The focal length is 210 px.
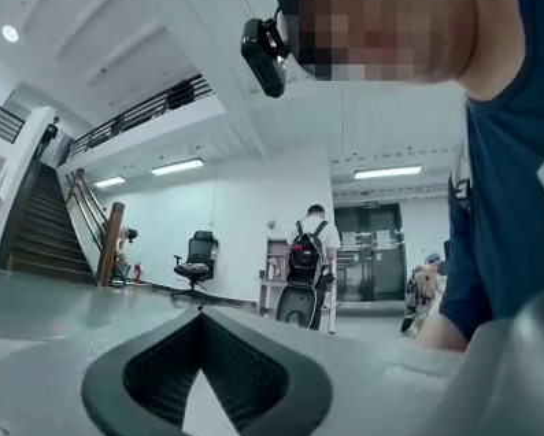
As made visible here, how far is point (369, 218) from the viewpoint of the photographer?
18.244 ft

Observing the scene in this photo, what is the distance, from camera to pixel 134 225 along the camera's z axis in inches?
153.41

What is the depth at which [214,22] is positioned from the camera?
1.506 metres

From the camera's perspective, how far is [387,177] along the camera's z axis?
449.4 centimetres

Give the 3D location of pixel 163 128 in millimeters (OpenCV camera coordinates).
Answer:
(-1605, -1416, 2713)

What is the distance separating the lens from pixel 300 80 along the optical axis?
7.580ft

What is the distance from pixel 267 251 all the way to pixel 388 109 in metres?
2.712

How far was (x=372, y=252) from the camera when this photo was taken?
5.331m

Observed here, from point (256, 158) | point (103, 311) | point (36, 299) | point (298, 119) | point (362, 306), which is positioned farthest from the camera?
point (362, 306)

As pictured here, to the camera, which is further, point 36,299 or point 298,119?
point 298,119

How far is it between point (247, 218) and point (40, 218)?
3.536 m

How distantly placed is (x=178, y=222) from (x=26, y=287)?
111.89 inches

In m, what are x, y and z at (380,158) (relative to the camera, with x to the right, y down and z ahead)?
(2.134, -1.109, 3.962)

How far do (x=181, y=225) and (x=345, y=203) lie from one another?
409.4 cm

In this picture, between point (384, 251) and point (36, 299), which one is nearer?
point (36, 299)

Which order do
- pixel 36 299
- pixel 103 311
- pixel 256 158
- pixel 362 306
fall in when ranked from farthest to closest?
pixel 362 306, pixel 256 158, pixel 103 311, pixel 36 299

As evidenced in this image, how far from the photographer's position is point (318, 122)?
3.049 meters

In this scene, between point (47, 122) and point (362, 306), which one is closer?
point (47, 122)

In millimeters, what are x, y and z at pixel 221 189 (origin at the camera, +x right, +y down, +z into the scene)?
(-910, -518, 3682)

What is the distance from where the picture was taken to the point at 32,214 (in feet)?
6.060

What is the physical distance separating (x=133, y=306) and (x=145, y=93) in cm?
631.2

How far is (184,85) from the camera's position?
3182 millimetres

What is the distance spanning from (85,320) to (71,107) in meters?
7.163
